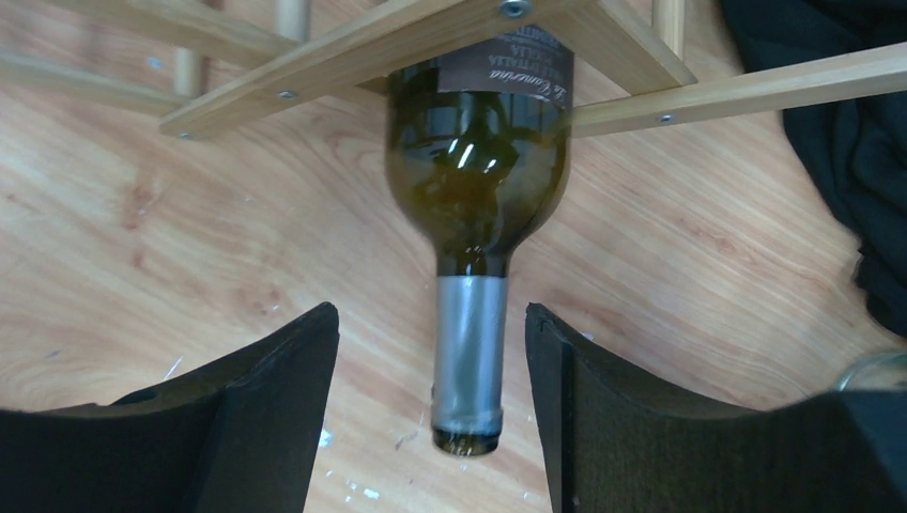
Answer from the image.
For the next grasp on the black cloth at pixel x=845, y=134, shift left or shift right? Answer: The answer is right.
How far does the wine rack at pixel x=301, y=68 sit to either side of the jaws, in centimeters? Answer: About 4.4 centimeters left, I think.
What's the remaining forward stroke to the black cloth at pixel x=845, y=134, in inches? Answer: About 5.3 inches along the axis.
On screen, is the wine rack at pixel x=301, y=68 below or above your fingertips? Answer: The wine rack at pixel x=301, y=68 appears above the fingertips in the camera image.
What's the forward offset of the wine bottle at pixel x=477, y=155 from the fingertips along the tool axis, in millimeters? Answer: Roughly 45 millimeters ahead of the tips.
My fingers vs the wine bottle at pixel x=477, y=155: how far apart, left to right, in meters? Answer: Maybe 0.015 meters right.
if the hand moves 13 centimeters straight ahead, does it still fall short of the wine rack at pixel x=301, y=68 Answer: No.
